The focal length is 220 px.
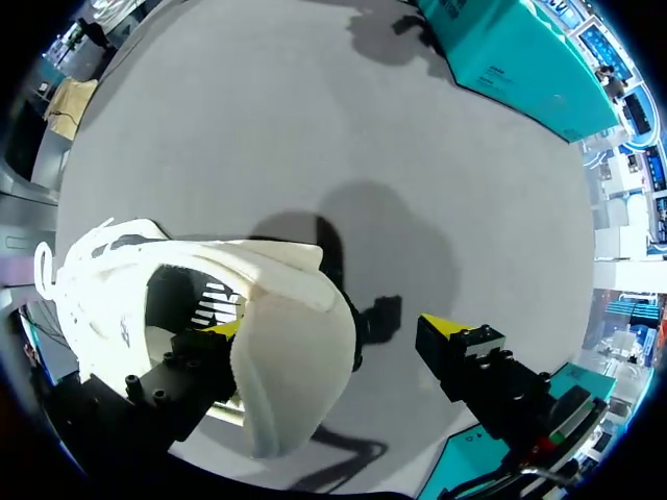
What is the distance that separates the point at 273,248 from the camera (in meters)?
0.146

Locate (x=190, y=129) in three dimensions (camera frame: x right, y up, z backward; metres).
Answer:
(-0.138, 0.103, -0.152)

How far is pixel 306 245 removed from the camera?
156mm

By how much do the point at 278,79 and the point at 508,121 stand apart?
0.870 ft

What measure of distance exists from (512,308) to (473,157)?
0.159m

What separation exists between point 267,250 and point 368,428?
0.620 ft

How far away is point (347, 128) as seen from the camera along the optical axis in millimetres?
164

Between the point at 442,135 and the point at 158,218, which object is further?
the point at 442,135

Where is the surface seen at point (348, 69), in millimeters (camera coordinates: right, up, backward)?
(10, 166, -167)

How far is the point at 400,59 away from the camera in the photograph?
0.173 metres

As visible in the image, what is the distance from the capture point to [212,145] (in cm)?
15.4

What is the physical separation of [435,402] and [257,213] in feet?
0.778

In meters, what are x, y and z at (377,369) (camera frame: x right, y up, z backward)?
(0.032, -0.105, -0.156)

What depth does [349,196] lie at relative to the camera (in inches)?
6.35

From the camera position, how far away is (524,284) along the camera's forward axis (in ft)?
0.566

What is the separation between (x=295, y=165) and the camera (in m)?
0.159

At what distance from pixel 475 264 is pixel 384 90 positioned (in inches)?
7.06

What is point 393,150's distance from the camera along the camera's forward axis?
166 millimetres

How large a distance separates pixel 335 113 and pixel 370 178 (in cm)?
6.6
